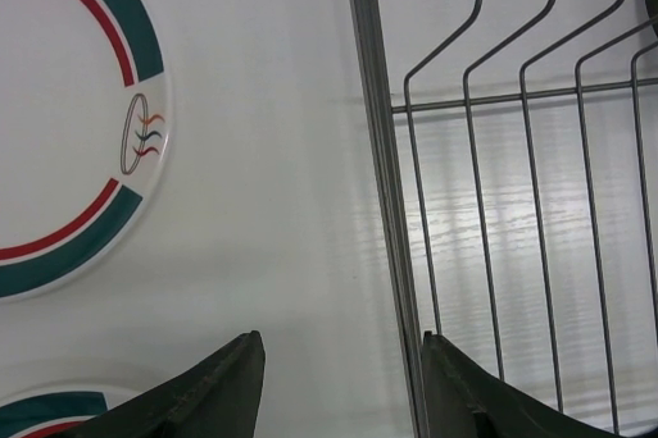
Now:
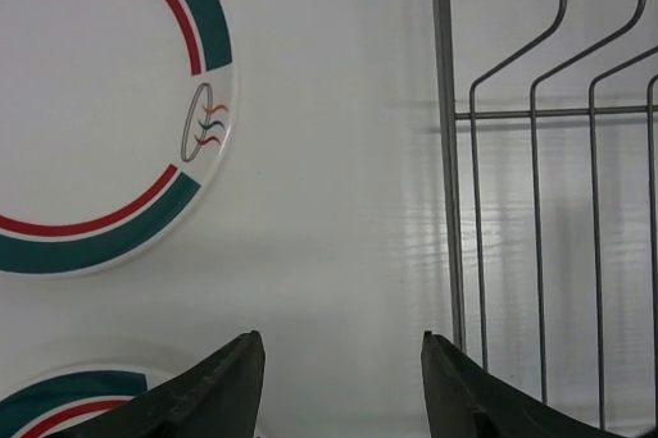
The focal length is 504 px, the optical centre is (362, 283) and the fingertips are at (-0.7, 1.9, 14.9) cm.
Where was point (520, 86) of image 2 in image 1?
[453, 76]
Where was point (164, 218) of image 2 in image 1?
[108, 233]
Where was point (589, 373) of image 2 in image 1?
[543, 350]
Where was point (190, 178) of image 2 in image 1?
[132, 191]
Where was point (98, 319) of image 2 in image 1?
[47, 341]
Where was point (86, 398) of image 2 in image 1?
[45, 422]
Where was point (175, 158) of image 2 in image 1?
[115, 171]
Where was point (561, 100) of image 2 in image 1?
[493, 87]
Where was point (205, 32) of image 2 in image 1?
[134, 42]
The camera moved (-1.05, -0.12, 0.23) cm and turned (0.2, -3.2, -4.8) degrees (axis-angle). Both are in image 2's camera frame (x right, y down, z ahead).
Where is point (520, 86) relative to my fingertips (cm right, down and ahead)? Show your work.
In image 1: (453, 76)
Lens distortion: small
With the camera's turn undone = (453, 76) rotated by (-0.2, 3.2, 4.8) degrees = (499, 85)
Parallax in x = 499 − 520 = -21 px
Pixels from centre = 499 − 362 = 137 px
Depth = (focal length × move right − pixels from centre × move ahead) / parallax = (504 × (-1.05) − 137 × 0.23) / (-21) = (-529.2 − 31.51) / (-21) = -560.71 / (-21) = 26.7 cm
Right of the camera = (x − centre x) × depth / focal length = (520 − 362) × 26.7 / 504 = 8.4 cm
Down from the camera = (y − centre y) × depth / focal length = (86 − 283) × 26.7 / 504 = -10.4 cm
From the fingertips = (right, down, depth) − fingertips = (8.4, -10.4, 26.7) − (-0.7, 1.9, 14.9) = (9.1, -12.3, 11.8) cm
Would the fingertips close on that exact spot? no
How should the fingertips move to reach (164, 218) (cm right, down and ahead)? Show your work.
In image 1: (108, 233)
Lens distortion: small, but the point shifts too little to triangulate reliably
Depth ≈ 25.7 cm
Right of the camera = (x − centre x) × depth / focal length = (164 − 362) × 25.7 / 504 = -10.1 cm
Down from the camera = (y − centre y) × depth / focal length = (218 − 283) × 25.7 / 504 = -3.3 cm
From the fingertips = (right, down, depth) − fingertips = (-10.1, -3.3, 25.7) − (-0.7, 1.9, 14.9) = (-9.4, -5.2, 10.8) cm
Would the fingertips close on that exact spot? no
